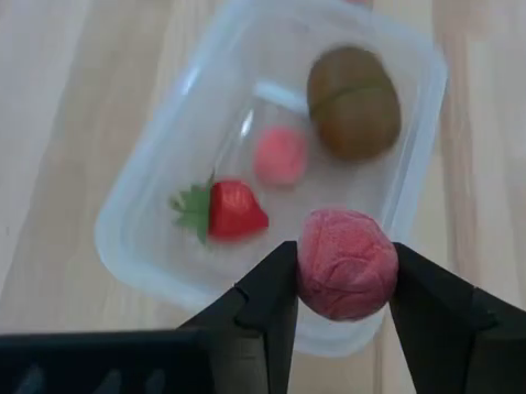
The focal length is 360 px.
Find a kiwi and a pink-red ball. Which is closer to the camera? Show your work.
Kiwi: at (352, 101), depth ~ 18.6 cm
Pink-red ball: at (347, 263), depth ~ 8.2 cm
Depths: 8.2 < 18.6
Answer: pink-red ball
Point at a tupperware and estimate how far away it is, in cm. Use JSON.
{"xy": [140, 196], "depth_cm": 19.6}
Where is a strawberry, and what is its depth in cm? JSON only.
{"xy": [229, 209], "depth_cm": 17.4}
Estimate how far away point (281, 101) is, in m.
0.23
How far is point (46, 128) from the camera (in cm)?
19.9
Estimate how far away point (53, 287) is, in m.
0.18
